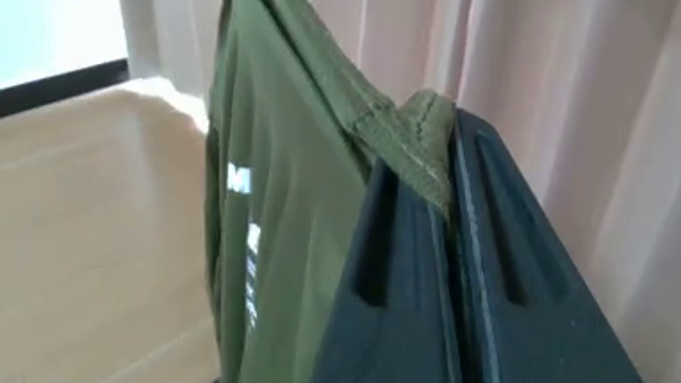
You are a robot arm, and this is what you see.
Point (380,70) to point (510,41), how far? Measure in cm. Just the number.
23.4

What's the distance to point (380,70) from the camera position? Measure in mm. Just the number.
930

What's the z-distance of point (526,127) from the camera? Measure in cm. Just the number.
80.7

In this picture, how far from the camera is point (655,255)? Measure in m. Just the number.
0.762

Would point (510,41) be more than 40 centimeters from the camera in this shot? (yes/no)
yes

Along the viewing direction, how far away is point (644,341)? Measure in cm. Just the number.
85.5

